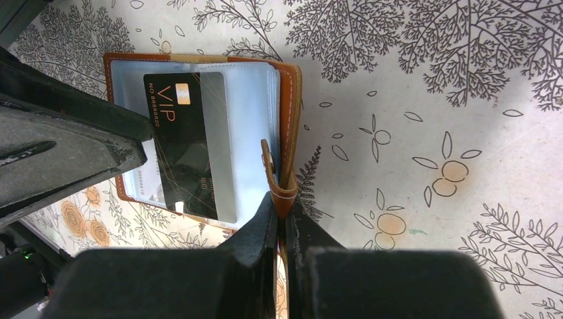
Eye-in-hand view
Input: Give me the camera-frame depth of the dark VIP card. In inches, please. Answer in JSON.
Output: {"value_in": 6.0}
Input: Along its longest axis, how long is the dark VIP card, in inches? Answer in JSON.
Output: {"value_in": 3.2}
